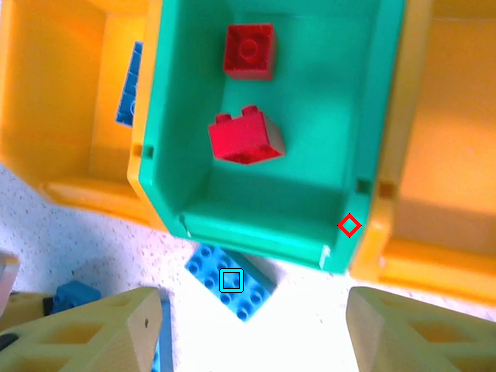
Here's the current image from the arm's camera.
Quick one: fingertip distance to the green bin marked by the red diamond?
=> 6.8cm
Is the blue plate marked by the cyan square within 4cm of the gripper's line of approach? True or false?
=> false
